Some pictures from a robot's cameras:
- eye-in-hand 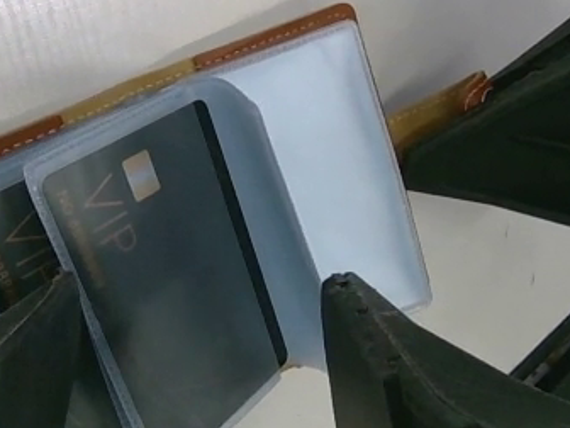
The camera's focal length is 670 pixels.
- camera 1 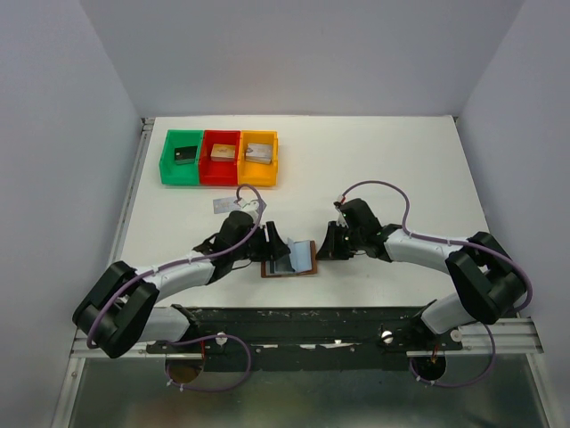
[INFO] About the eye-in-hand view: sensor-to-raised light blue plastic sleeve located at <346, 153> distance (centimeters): 20.0
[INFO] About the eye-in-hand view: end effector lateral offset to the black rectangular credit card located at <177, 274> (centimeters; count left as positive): 1.0
